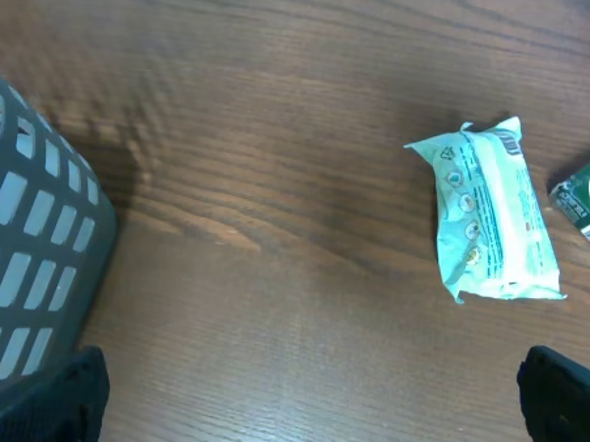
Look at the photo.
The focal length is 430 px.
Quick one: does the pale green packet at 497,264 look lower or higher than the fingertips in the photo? higher
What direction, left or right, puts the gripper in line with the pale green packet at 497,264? right
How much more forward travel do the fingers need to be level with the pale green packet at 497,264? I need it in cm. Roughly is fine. 14
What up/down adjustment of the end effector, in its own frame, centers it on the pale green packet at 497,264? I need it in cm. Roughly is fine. 6 down
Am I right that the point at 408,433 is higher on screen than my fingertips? no
